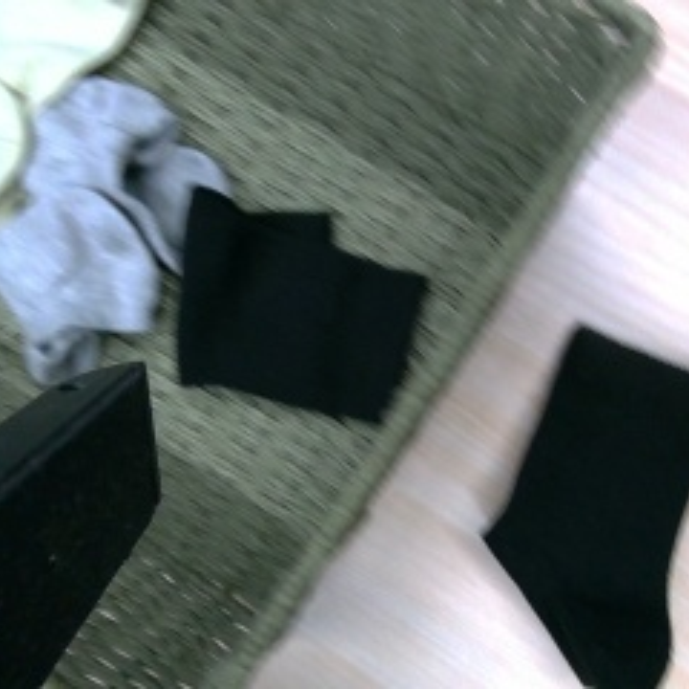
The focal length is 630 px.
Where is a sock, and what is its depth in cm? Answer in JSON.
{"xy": [581, 538], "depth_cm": 27.8}
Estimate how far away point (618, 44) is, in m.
0.184
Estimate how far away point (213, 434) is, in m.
0.294
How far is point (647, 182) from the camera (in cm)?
29.2
